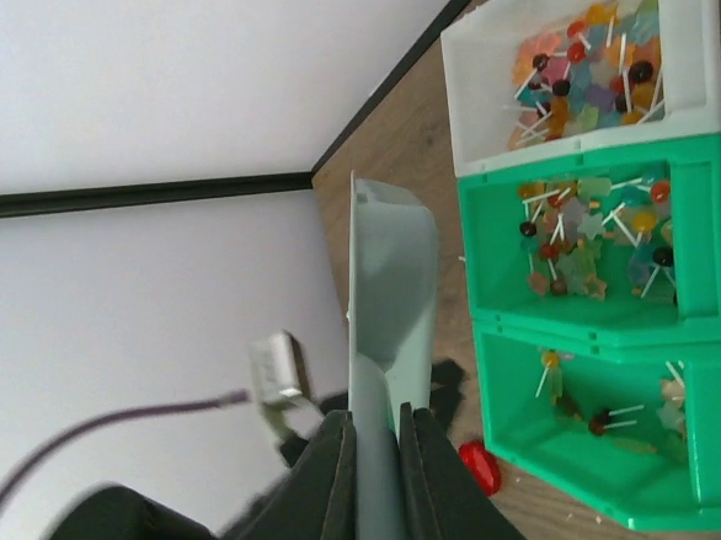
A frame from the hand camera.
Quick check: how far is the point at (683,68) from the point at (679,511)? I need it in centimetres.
~26.8 centimeters.
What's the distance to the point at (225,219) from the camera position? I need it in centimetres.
~89.4 centimeters.
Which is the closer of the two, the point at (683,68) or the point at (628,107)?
The point at (683,68).
